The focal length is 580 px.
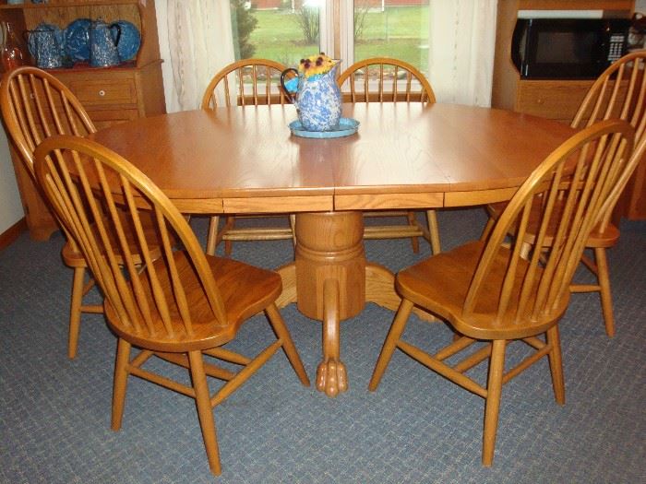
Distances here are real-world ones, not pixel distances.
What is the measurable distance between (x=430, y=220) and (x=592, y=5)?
1529 millimetres

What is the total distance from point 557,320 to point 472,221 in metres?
1.70

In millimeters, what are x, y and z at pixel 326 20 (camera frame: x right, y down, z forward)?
(18, -1228, 3219)

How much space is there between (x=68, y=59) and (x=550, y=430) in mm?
2743

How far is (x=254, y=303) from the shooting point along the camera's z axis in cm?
142

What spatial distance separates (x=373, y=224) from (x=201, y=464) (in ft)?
6.04

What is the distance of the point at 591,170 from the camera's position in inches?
46.7

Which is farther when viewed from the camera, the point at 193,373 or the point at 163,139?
the point at 163,139

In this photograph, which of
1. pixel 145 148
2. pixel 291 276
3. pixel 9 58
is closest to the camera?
pixel 145 148

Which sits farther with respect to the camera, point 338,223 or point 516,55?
point 516,55

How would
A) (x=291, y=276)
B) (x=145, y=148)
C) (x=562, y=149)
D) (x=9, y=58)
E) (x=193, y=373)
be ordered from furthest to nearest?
(x=9, y=58) > (x=291, y=276) > (x=145, y=148) > (x=193, y=373) > (x=562, y=149)

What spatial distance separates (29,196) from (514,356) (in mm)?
2336

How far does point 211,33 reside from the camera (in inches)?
120

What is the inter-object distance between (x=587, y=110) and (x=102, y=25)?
2399mm

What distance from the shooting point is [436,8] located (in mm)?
3018

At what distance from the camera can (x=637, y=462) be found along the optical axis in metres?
1.44

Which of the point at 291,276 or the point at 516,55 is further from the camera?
the point at 516,55

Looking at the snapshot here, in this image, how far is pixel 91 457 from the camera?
150 centimetres

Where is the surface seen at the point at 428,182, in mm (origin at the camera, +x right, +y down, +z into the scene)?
(232, -130, 1275)

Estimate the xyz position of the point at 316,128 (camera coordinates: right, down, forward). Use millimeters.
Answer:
(-20, -334, 1708)

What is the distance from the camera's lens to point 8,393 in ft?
5.74

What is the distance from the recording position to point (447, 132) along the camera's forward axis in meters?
1.75

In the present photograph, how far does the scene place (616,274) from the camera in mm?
2412
